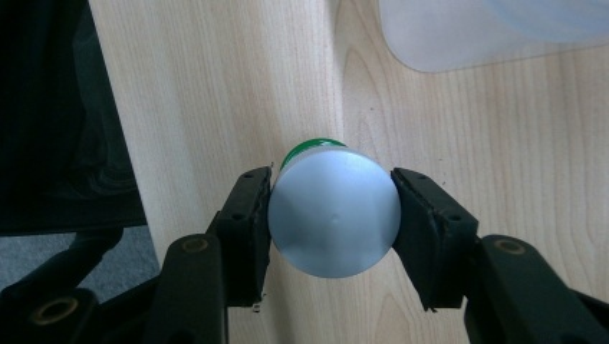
I'd like to know the distance between pixel (355, 99) and the small white-capped green bottle at (333, 212). Answer "None" if you can't see it.
Answer:
10.4 centimeters
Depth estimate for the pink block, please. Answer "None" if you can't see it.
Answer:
None
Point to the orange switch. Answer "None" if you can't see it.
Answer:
None
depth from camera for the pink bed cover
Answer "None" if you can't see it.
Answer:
None
Can you tell how far pixel (349, 304) is from the camera?
Answer:
19.5 centimeters
